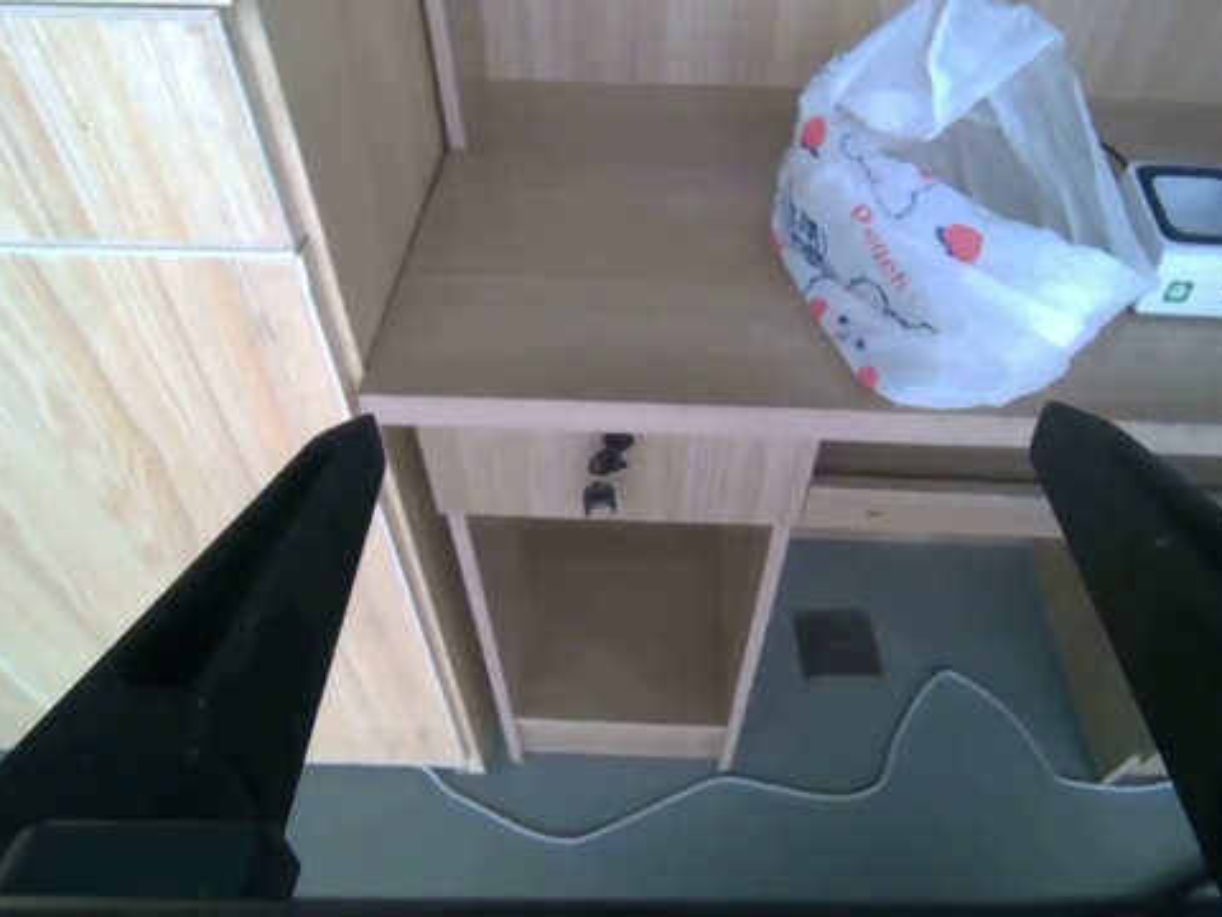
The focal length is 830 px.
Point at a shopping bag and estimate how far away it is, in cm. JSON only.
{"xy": [933, 217], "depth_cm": 49.3}
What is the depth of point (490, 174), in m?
0.682
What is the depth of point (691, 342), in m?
0.562
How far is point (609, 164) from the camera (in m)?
0.693
